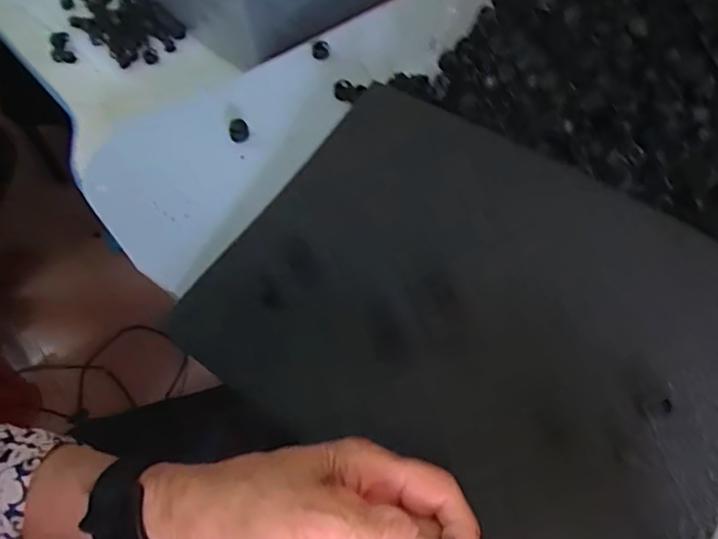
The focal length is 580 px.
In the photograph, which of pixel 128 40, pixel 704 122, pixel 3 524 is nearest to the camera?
pixel 3 524

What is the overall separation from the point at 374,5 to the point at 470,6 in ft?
0.547

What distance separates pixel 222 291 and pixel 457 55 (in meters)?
0.259

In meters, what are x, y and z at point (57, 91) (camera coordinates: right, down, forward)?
(-0.331, -0.195, 0.636)

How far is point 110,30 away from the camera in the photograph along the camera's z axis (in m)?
0.639

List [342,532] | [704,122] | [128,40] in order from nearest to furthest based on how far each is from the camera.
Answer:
[342,532]
[704,122]
[128,40]

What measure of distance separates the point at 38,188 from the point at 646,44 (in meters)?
1.340

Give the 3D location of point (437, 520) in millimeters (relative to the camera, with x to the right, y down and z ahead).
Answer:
(37, 119, 274)

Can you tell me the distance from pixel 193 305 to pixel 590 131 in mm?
305

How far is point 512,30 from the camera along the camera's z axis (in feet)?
1.430

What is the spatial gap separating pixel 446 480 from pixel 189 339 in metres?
0.217

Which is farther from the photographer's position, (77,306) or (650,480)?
(77,306)

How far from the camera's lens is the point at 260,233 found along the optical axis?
0.411 metres

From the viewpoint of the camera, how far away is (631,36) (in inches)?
16.08

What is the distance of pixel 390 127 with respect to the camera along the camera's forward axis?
413 mm

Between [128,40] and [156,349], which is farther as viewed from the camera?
[156,349]

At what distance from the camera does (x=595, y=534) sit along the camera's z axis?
31.0 cm

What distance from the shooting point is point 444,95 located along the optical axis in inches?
18.15

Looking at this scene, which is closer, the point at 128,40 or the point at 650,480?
the point at 650,480

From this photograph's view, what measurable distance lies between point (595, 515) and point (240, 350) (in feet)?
0.836

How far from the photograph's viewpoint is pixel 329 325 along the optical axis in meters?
0.426

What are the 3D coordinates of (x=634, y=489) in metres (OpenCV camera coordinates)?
(0.148, 0.118, 0.312)

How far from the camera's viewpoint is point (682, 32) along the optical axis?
0.395 m
